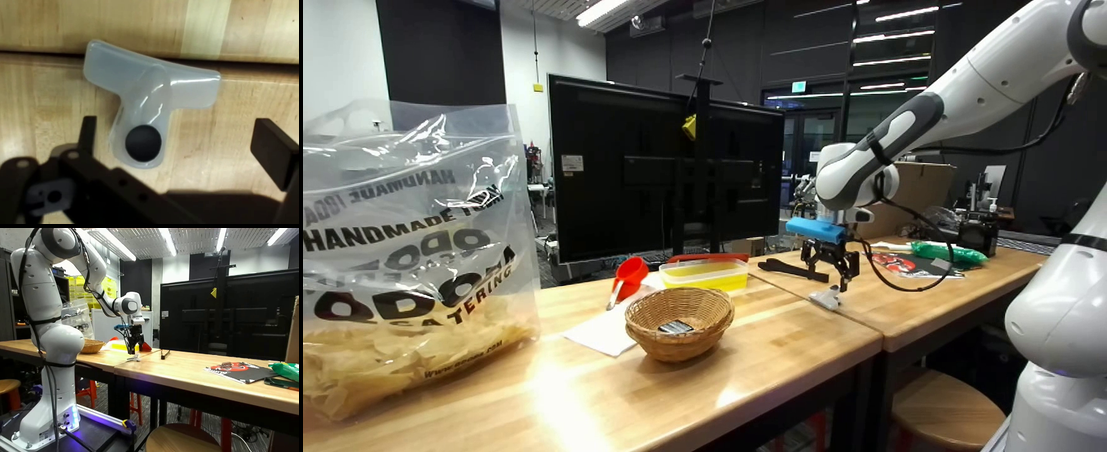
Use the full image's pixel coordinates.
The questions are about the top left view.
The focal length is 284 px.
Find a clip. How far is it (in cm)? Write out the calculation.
Location: (145, 108)
Edges: (127, 165), (155, 58)
Span in pixels = sqrt((155 - 127)^2 + (165 - 58)^2) = 111 px
Actual span: about 6.5 cm
Depth = focal length * actual span / span in pixels = 284 * 6.5 / 111 = 16.6 cm
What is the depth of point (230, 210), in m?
0.09
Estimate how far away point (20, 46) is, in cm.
18.2
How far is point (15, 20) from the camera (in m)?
0.17
